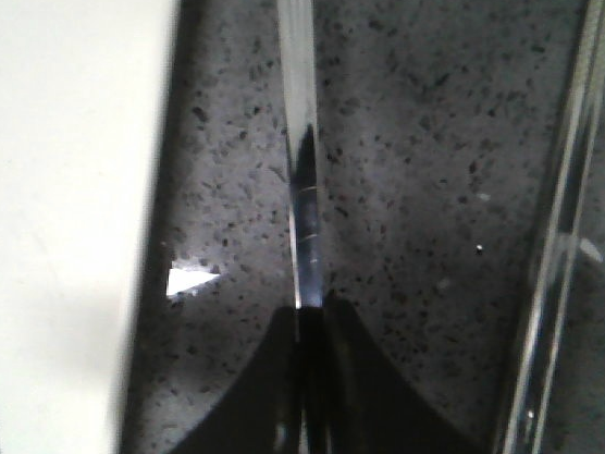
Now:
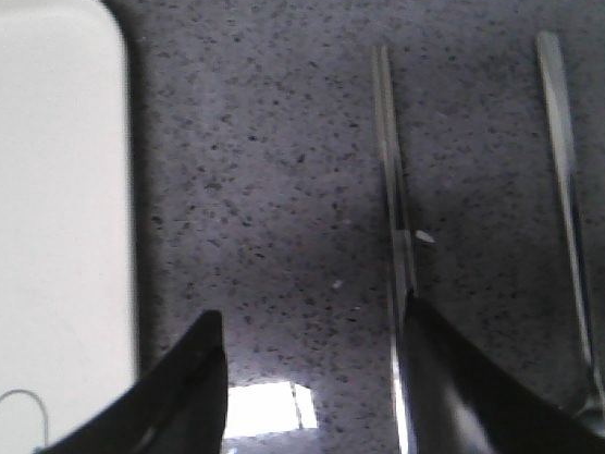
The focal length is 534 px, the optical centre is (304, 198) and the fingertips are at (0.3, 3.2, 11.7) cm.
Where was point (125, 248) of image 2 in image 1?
[147, 149]
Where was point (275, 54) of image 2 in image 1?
out of view
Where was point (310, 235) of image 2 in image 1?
[424, 202]
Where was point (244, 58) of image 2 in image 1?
out of view
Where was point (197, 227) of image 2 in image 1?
[258, 141]
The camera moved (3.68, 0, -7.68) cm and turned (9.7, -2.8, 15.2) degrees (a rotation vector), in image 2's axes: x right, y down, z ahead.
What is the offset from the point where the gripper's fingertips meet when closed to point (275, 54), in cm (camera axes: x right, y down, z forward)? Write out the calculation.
Same point in image 1: out of view, so can't triangulate
Estimated depth ≈ 22.0 cm
Right of the camera = (x - centre x) × depth / focal length = (275 - 304) × 22.0 / 534 = -1.2 cm
Down from the camera = (y - centre y) × depth / focal length = (54 - 198) × 22.0 / 534 = -5.9 cm
From the fingertips = (right, down, depth) - fingertips = (-1.2, -5.9, 22.0) - (0.3, 3.2, 11.7) = (-1.5, -9.1, 10.3) cm
Would the fingertips close on that exact spot? no
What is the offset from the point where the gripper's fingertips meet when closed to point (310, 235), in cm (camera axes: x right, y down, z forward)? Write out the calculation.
Same point in image 1: (424, 202)
Lens distortion: small
Without the rotation = (424, 202) rotated by (-9.7, 2.8, -15.2) degrees = (462, 257)
Shift in x = 462 - 310 = 152 px
Pixels from centre = 462 - 304 = 158 px
Depth = (focal length × move right - pixels from centre × move ahead) / shift = (534 × 3.68 - 158 × (-7.68)) / 152 = (1965.12 - (-1213.44)) / 152 = 3178.56 / 152 = 20.9 cm
Right of the camera = (x - centre x) × depth / focal length = (310 - 304) × 20.9 / 534 = 0.2 cm
Down from the camera = (y - centre y) × depth / focal length = (235 - 198) × 20.9 / 534 = 1.4 cm
From the fingertips = (right, down, depth) - fingertips = (0.2, 1.4, 20.9) - (0.3, 3.2, 11.7) = (-0.1, -1.8, 9.2) cm
Would the fingertips close on that exact spot? no
